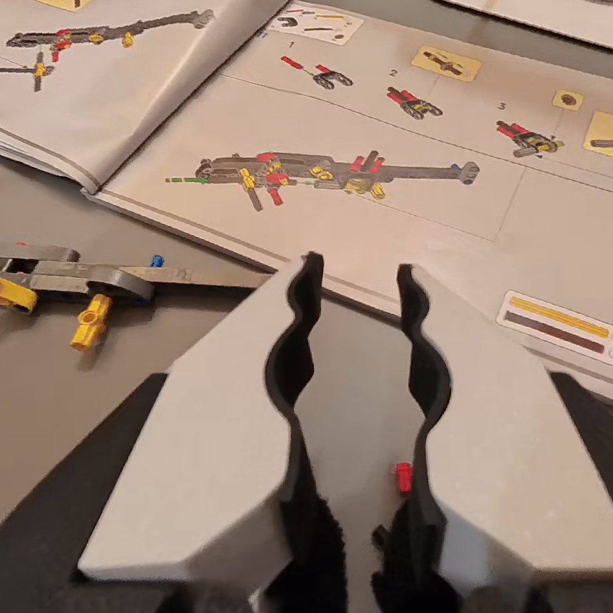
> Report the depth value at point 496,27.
Roughly 0.320 meters.
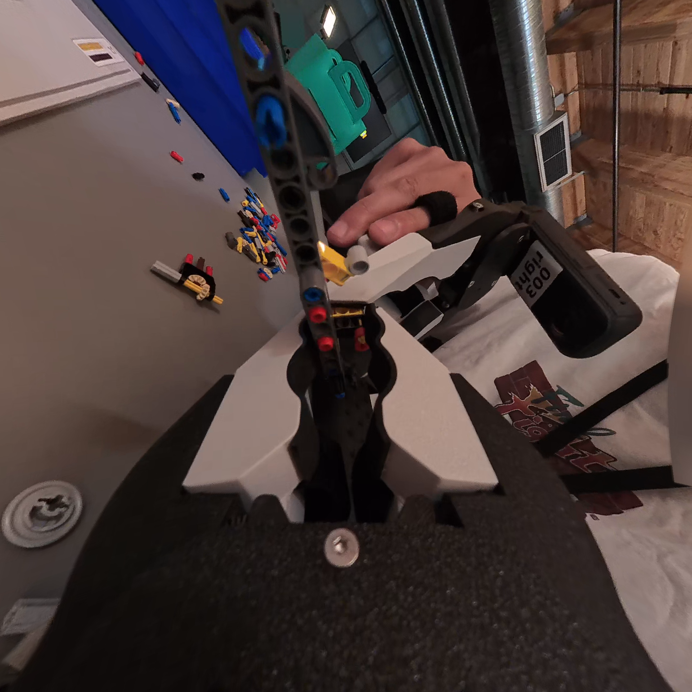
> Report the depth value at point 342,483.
Roughly 0.218 meters.
